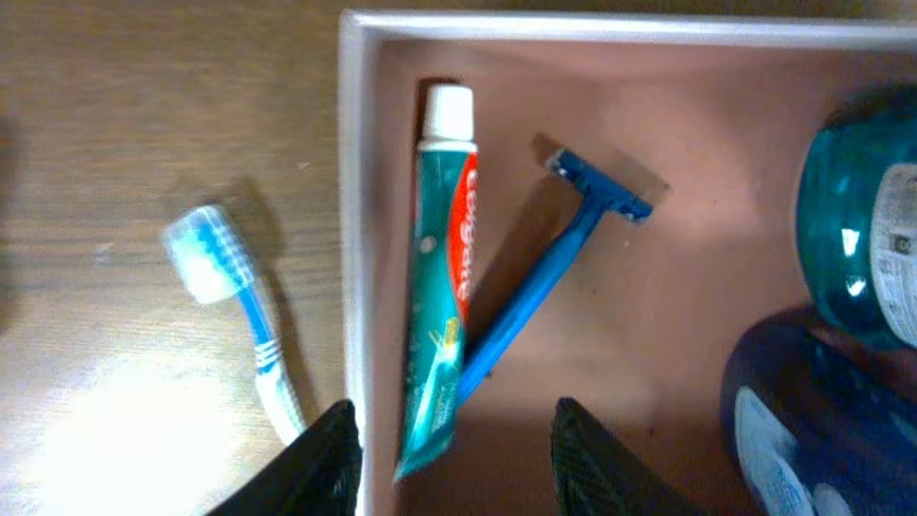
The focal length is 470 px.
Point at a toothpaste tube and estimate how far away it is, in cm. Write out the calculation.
Location: (447, 149)
Endpoints: (427, 464), (452, 85)
Size in the image = sqrt((452 - 427)^2 + (464 - 85)^2) = 380 px
Actual size: about 15.0 cm
Depth = focal length * actual size / size in the image = 470 * 15.0 / 380 = 18.6 cm
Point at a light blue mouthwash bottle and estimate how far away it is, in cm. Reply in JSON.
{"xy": [857, 188], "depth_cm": 14.8}
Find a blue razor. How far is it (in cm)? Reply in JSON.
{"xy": [606, 195], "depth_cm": 18.1}
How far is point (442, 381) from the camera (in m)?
0.184
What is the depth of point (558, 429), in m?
0.089
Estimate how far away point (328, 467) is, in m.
0.073
